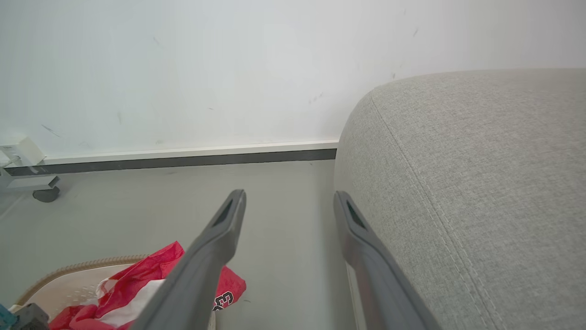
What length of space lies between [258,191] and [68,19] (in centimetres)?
59.7

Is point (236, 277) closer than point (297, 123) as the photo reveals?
Yes

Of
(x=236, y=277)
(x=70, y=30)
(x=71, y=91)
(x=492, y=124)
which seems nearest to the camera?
(x=492, y=124)

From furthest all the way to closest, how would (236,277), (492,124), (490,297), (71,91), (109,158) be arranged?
1. (109,158)
2. (71,91)
3. (236,277)
4. (492,124)
5. (490,297)

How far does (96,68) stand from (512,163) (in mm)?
811

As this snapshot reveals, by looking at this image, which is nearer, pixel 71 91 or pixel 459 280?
pixel 459 280

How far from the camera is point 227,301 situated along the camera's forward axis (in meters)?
0.307

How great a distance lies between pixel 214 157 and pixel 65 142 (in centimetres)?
48.9

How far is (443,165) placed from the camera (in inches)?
7.58

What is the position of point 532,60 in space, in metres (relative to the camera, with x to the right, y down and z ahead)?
(0.572, -0.291, 0.490)

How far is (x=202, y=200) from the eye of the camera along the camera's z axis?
2.114 feet

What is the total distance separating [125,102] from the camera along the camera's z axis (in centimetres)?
60.4

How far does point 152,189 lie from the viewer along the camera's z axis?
69.4 cm

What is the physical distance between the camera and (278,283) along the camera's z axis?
1.517 feet

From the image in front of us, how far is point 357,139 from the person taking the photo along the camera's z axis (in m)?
0.308

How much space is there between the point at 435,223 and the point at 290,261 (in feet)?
1.217

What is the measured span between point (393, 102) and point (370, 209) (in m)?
0.145

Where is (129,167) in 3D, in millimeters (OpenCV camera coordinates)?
(-560, -55, 761)

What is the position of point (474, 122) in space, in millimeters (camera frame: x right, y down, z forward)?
(177, -58, 210)

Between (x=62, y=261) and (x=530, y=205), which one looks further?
(x=62, y=261)

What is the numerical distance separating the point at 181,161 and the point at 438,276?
2.509 feet

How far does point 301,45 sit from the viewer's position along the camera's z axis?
1.642 feet

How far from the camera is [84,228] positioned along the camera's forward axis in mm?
601
